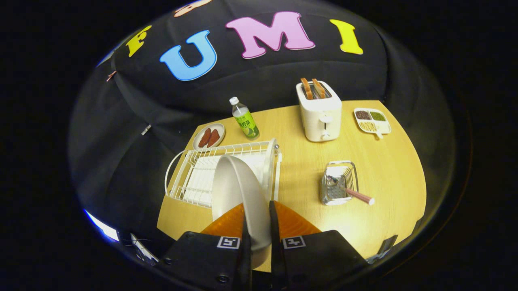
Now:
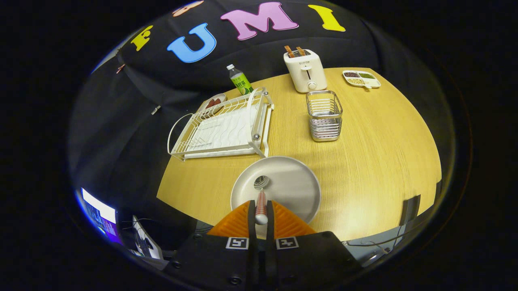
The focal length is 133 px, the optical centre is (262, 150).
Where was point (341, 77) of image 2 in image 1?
[352, 118]
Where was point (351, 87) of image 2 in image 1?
[361, 135]
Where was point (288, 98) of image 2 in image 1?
[297, 147]
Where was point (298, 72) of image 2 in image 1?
[314, 121]
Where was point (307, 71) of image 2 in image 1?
[325, 123]
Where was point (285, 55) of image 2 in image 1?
[299, 88]
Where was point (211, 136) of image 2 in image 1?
[212, 182]
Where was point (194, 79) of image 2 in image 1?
[189, 101]
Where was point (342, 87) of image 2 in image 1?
[353, 134]
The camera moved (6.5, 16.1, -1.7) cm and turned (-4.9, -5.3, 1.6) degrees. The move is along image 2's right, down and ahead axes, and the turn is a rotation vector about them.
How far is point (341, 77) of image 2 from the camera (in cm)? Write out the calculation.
In image 1: (352, 118)
Lens distortion: too large to triangulate
Depth by eye ~ 40.9 cm
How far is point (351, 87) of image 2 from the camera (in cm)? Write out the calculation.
In image 1: (361, 135)
Lens distortion: too large to triangulate
Depth by eye ~ 35.4 cm
